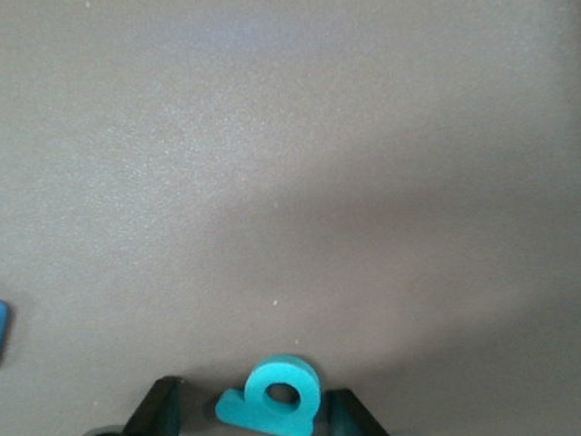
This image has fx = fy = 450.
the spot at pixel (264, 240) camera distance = 5.7 in
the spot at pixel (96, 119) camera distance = 5.8 in
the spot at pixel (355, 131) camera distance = 5.5 in
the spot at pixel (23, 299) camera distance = 6.1 in
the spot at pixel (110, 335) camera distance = 6.0 in
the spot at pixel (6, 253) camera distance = 6.0 in
